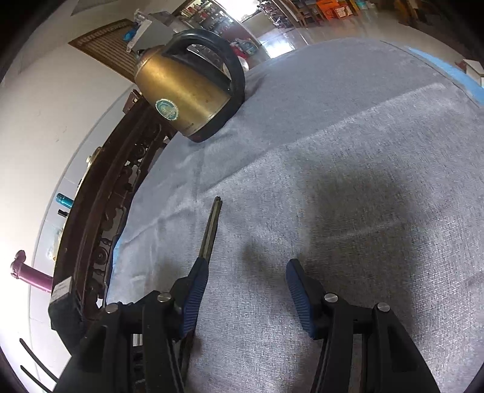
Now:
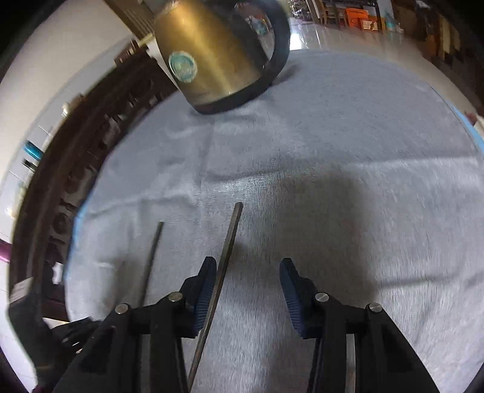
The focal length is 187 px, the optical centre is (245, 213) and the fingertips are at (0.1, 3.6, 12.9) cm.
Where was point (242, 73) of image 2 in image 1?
[214, 99]
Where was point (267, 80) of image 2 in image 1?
[238, 98]
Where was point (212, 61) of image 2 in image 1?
[187, 98]
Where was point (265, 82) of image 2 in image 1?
[236, 100]
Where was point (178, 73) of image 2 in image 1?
[165, 115]
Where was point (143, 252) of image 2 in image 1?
[163, 261]
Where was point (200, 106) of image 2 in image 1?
[192, 136]
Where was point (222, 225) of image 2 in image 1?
[209, 220]
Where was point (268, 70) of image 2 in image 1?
[233, 90]
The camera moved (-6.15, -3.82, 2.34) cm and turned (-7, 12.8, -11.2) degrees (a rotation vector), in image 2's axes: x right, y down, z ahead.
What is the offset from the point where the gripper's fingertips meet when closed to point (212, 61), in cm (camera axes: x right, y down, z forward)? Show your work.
Match in image 1: (187, 98)
Lens distortion: significant, but it mostly cancels in the depth
With the camera's turn undone = (187, 98) rotated by (7, -12.8, 11.2) degrees = (160, 35)
Parallax in x = 160 − 212 = -52 px
Pixels from centre = 160 − 245 = -85 px
Depth = (focal length × move right − pixels from centre × move ahead) / parallax = (187 × (-6.15) − (-85) × 2.34) / (-52) = (-1150.05 − (-198.9)) / (-52) = -951.15 / (-52) = 18.3 cm
Right of the camera ≈ -4.3 cm
Down from the camera ≈ -20.0 cm
From the fingertips = (right, down, depth) − fingertips = (-4.3, -20.0, 18.3) − (0.1, 3.6, 12.9) = (-4.4, -23.6, 5.4) cm
If I closed now, would that point be between the fingertips? no
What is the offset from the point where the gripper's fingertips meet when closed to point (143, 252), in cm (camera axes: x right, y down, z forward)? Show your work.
Match in image 1: (163, 261)
Lens distortion: significant, but it mostly cancels in the depth
With the camera's turn undone = (163, 261) rotated by (7, -12.8, 11.2) degrees = (102, 219)
Parallax in x = 102 − 143 = -41 px
Pixels from centre = 102 − 245 = -143 px
Depth = (focal length × move right − pixels from centre × move ahead) / parallax = (187 × (-6.15) − (-143) × 2.34) / (-41) = (-1150.05 − (-334.62)) / (-41) = -815.43 / (-41) = 19.9 cm
Right of the camera ≈ -12.4 cm
Down from the camera ≈ 4.8 cm
From the fingertips = (right, down, depth) − fingertips = (-12.4, 4.8, 19.9) − (0.1, 3.6, 12.9) = (-12.5, 1.2, 7.0) cm
If I closed now, would that point be between the fingertips? no
